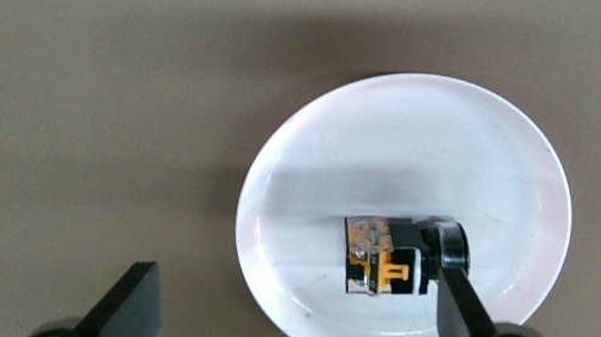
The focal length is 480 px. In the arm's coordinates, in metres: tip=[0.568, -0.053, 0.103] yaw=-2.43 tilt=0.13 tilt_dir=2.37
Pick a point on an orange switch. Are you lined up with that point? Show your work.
Orange switch: at (395, 260)
Where the gripper would land: (310, 166)
Gap right in the picture ≈ 0.043 m
Gap up in the picture ≈ -0.041 m
Picture right, in the arm's axes = (cos(yaw), sin(yaw)) = (cos(-2.43), sin(-2.43)) = (-0.757, -0.653)
Picture up, in the arm's axes = (-sin(yaw), cos(yaw)) = (0.653, -0.757)
Move = gap right × picture right + gap up × picture up = 0.043 × (-0.757, -0.653) + (-0.041) × (0.653, -0.757) = (-0.059, 0.003) m
Target = tip + move = (0.568, -0.053) + (-0.059, 0.003) = (0.509, -0.050) m
Distance to move = √((-0.059)² + 0.003²) = 0.059 m
Lined up (within 0.02 m)? 0.059 ≥ 0.02, so no
